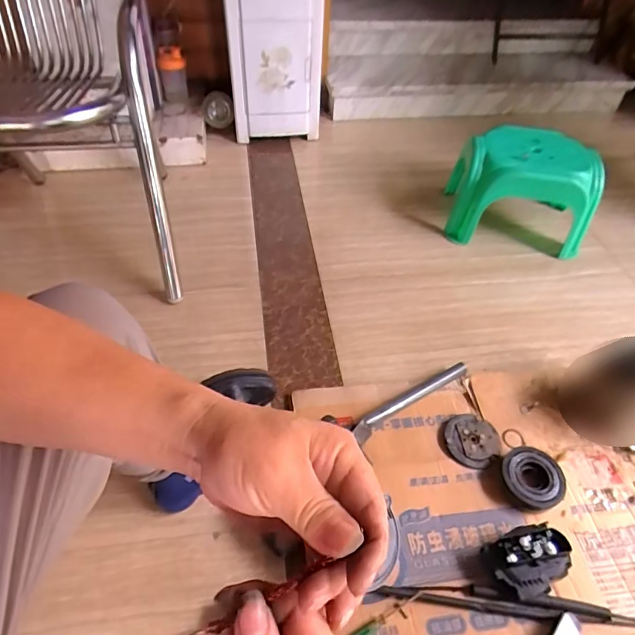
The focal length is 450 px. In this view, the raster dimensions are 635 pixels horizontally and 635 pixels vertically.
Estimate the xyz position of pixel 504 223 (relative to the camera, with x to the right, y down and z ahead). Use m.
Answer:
(0.570, -0.288, 1.386)

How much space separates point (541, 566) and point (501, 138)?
1.068 m

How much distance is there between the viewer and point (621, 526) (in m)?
0.764

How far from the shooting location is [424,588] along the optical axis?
0.680m

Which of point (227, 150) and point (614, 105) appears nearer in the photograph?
point (227, 150)

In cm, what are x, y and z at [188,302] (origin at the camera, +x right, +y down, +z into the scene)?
(-30.8, -3.7, 108.7)

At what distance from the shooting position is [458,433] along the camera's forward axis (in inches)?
33.52

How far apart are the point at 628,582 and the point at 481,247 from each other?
86.3 centimetres

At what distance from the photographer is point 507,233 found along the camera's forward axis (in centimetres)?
136.6

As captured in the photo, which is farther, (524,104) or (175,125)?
(524,104)

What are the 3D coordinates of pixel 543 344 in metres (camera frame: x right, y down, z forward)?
(0.524, 0.062, 1.054)

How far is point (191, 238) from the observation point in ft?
3.972

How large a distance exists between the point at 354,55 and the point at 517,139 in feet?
3.930

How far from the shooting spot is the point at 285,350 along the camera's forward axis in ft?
3.317

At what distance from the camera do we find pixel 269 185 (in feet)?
4.982

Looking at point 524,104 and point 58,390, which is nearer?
point 58,390

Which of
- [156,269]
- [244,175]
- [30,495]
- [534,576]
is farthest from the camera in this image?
[244,175]

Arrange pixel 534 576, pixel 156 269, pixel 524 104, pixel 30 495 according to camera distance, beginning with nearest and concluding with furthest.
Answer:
pixel 30 495 → pixel 534 576 → pixel 156 269 → pixel 524 104

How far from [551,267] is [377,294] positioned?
1.724 feet

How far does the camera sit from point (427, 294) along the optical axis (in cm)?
115.2

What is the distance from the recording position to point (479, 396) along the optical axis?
0.926m

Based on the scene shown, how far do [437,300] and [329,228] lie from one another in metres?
0.409

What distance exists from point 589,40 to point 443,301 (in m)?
1.952
